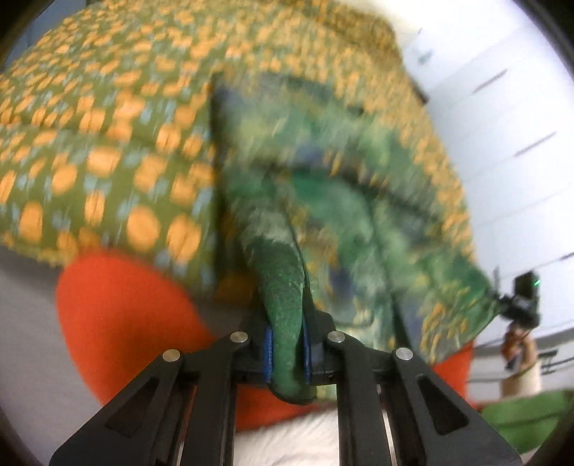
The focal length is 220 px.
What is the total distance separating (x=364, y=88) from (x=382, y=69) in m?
0.616

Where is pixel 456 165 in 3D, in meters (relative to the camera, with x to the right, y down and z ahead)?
(1.485, -0.638, 1.438)

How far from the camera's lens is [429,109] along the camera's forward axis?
172.0 cm

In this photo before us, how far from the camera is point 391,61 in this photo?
108.1 centimetres

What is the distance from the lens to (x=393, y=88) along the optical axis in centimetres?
87.1

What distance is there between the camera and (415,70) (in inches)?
57.33

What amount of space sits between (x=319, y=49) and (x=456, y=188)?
0.821 m

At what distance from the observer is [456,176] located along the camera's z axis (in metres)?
0.816

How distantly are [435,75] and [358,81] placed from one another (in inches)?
73.39

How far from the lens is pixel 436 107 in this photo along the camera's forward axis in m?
1.632

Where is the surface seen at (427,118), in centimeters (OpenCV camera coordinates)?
(82.1, -70.1, 95.7)

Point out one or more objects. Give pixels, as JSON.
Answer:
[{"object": "bed", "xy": [107, 150]}, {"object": "padded jacket", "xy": [340, 200]}, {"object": "white wall", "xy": [502, 107]}]

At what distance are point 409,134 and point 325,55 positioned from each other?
1.453 feet

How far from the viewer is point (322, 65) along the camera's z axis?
0.562 metres

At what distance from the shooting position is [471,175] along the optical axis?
1.290 metres
